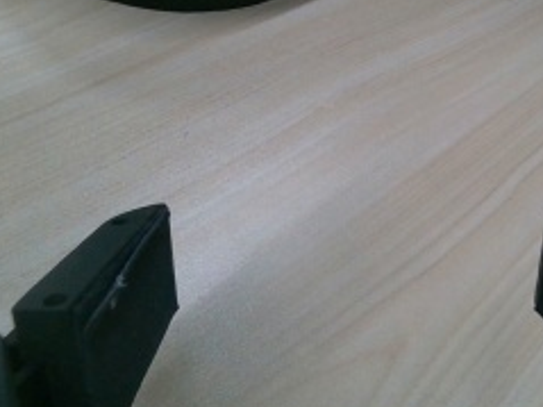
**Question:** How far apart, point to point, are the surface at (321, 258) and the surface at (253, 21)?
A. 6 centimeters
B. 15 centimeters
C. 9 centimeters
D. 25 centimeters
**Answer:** C. 9 centimeters

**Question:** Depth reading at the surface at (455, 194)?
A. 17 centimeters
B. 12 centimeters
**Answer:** A. 17 centimeters

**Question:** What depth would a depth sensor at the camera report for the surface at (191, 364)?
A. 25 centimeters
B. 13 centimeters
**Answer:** B. 13 centimeters

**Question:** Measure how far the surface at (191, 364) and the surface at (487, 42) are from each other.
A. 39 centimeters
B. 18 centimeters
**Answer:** B. 18 centimeters

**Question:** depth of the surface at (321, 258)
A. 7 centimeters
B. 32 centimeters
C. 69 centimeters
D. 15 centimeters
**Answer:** D. 15 centimeters

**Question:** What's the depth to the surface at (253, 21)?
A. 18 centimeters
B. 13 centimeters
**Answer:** A. 18 centimeters

